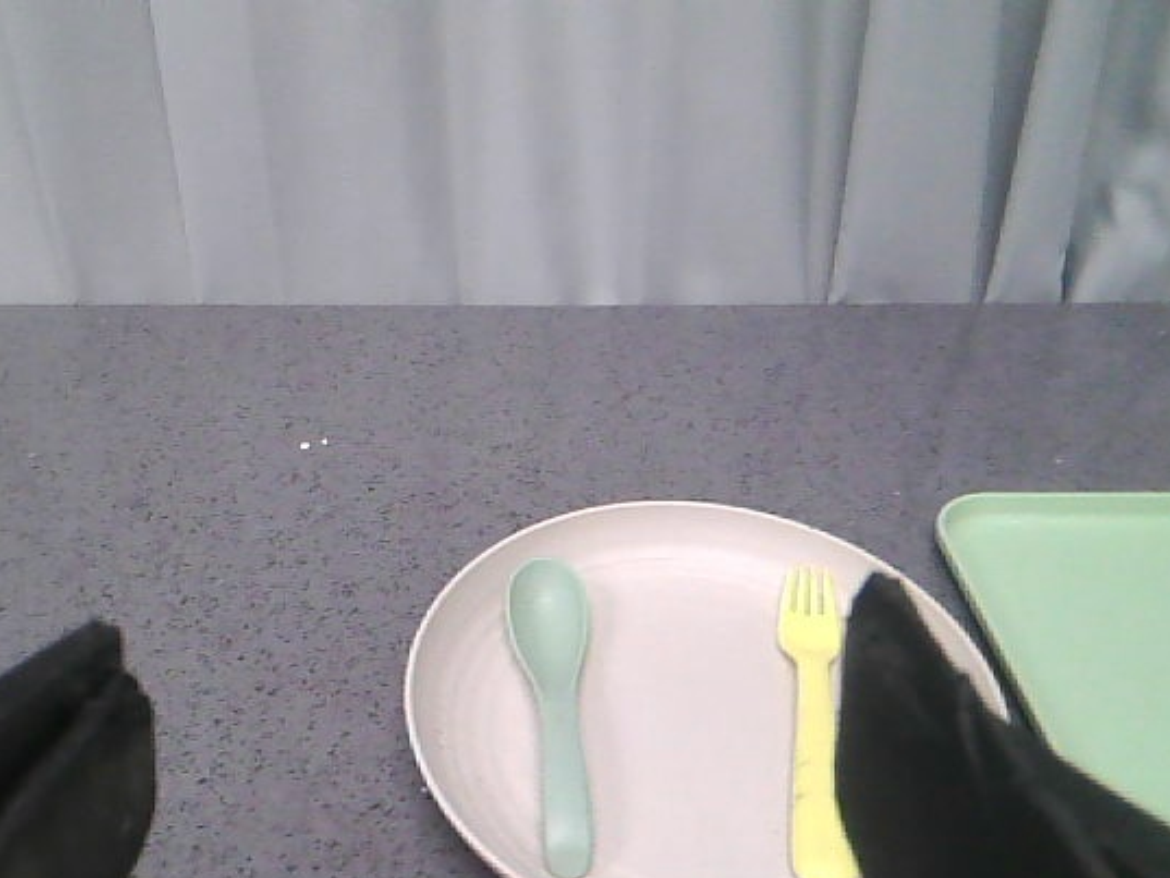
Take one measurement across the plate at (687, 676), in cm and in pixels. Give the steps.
Physical size ≈ 15.1 cm
Edges: (406, 706), (790, 739)
Size in the image = √((790 − 406)² + (739 − 706)²) = 385 px
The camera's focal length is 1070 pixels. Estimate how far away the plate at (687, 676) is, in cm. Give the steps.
Distance from the camera = focal length × physical size / size in the image = 1070 × 15.1 / 385 = 42.0 cm
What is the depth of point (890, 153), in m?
0.692
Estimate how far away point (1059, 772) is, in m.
0.077
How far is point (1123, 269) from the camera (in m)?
0.737
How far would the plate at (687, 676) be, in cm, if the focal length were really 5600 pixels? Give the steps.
Distance from the camera = focal length × physical size / size in the image = 5600 × 15.1 / 385 = 219.6 cm
